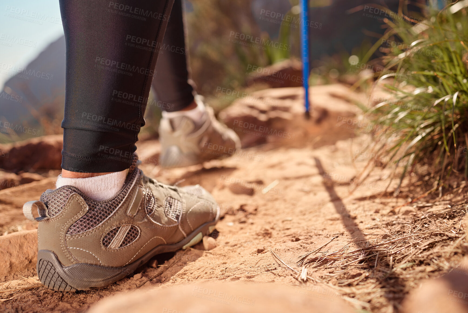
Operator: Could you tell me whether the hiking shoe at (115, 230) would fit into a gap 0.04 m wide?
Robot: No.
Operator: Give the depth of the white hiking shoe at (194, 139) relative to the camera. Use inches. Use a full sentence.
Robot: The white hiking shoe at (194, 139) sits 32.5 in from the camera.
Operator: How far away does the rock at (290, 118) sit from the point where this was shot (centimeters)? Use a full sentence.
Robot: From where the picture was taken, the rock at (290, 118) is about 123.1 cm away.
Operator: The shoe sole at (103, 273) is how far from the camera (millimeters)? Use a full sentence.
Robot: From the viewpoint of this photo, the shoe sole at (103, 273) is 441 mm away.
